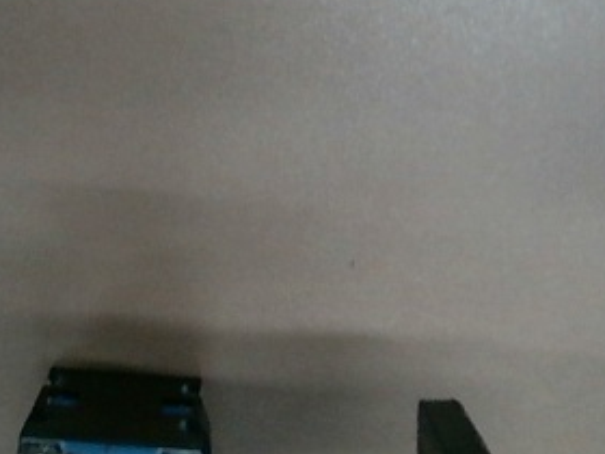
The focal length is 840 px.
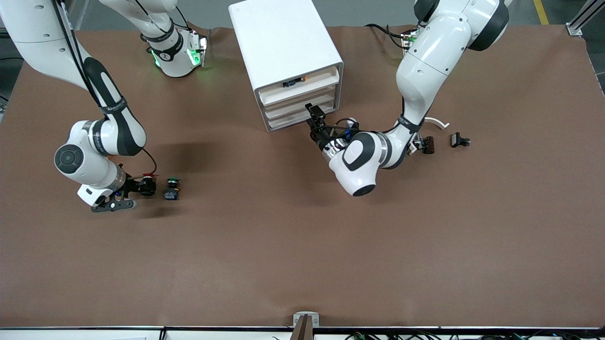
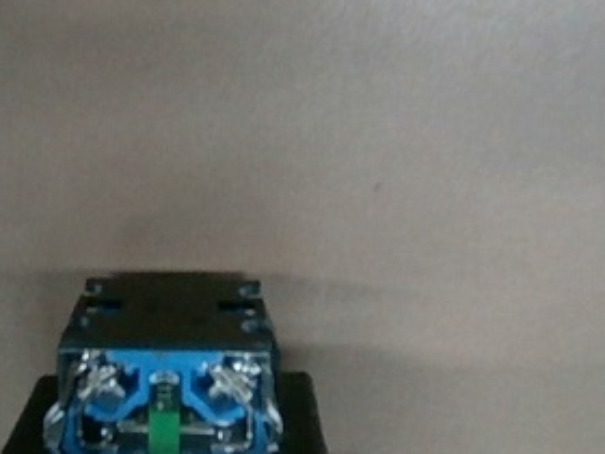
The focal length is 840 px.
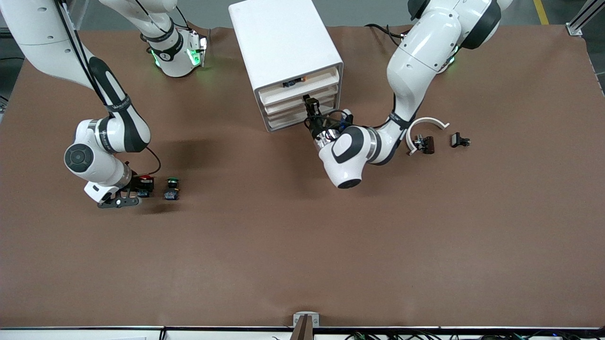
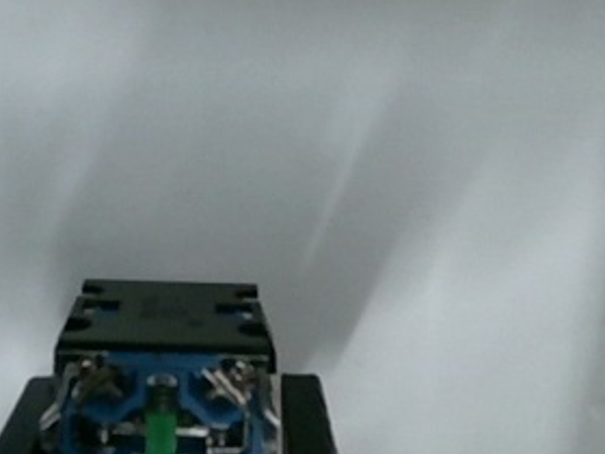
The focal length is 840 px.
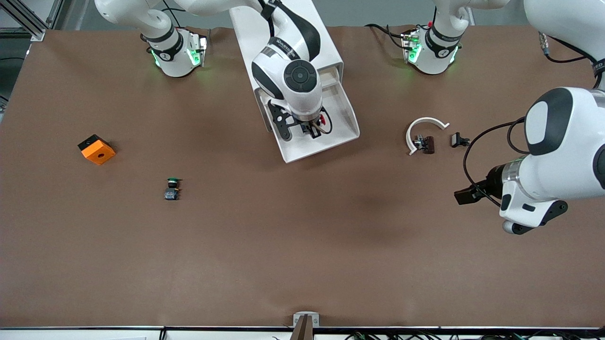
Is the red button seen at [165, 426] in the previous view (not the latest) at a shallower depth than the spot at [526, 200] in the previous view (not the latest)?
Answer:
yes
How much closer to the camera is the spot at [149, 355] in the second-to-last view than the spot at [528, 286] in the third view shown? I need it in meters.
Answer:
0.032 m
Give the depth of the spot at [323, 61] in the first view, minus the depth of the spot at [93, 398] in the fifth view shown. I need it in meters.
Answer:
0.027 m
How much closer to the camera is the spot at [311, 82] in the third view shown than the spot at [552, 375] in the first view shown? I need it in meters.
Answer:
0.036 m
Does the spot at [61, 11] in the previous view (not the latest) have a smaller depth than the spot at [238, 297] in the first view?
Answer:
yes
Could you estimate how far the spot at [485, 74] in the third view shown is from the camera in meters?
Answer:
approx. 0.155 m
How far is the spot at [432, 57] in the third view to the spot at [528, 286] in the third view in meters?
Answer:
approx. 0.050 m
